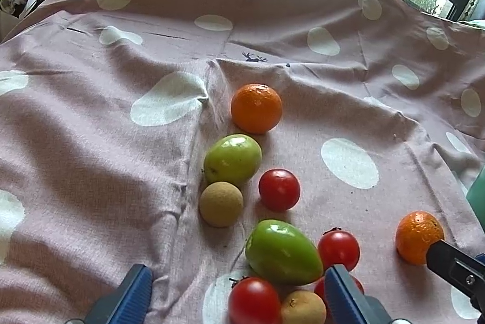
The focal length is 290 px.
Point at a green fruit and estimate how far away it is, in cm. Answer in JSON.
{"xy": [232, 160], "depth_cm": 18.5}
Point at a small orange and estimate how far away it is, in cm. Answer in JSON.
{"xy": [419, 229], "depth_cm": 18.4}
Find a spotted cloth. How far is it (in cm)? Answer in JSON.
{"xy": [51, 171], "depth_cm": 16.1}
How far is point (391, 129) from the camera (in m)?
0.32
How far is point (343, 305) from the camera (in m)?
0.10
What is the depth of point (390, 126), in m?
0.32
